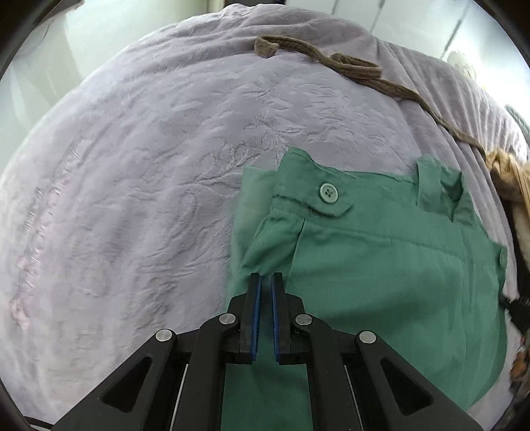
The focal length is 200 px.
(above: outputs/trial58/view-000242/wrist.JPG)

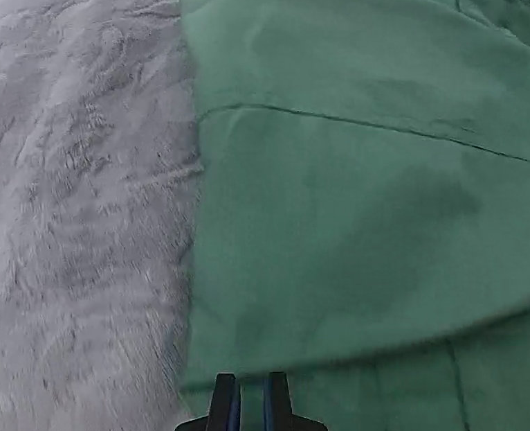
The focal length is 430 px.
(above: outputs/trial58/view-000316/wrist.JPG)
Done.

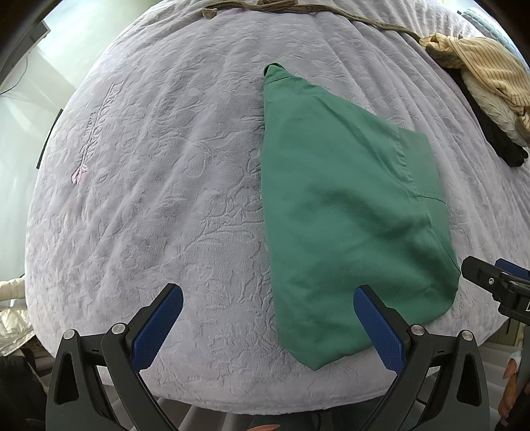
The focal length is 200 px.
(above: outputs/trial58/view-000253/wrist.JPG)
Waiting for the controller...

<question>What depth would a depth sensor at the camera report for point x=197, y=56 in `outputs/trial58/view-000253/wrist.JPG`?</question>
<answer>Depth: 282 millimeters.</answer>
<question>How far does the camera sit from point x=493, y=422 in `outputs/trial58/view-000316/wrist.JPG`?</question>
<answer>Maybe 134 millimeters.</answer>
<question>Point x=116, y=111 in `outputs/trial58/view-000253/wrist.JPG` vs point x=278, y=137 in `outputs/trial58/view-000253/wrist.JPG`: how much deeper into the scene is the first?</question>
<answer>Around 67 millimeters, I think.</answer>
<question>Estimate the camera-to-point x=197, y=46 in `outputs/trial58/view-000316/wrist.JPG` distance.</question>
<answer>Depth: 185 millimeters.</answer>
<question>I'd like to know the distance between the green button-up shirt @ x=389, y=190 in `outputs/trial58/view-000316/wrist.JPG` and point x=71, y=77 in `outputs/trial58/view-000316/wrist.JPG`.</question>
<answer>roughly 160 millimeters</answer>
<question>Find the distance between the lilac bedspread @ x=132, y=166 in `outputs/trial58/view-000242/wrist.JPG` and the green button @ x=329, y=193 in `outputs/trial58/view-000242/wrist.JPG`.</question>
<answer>That's roughly 174 millimeters.</answer>
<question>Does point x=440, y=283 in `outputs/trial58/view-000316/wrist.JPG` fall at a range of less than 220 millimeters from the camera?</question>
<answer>yes</answer>
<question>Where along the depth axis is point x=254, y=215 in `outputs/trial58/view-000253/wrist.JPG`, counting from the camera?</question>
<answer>About 215 millimeters.</answer>
